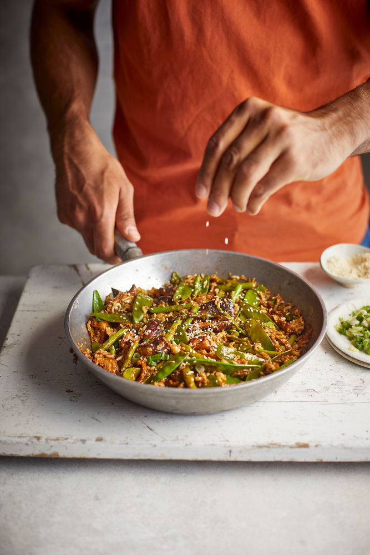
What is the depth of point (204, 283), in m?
0.956
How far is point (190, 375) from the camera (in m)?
0.779
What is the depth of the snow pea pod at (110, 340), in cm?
85.1
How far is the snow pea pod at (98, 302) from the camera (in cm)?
90.2
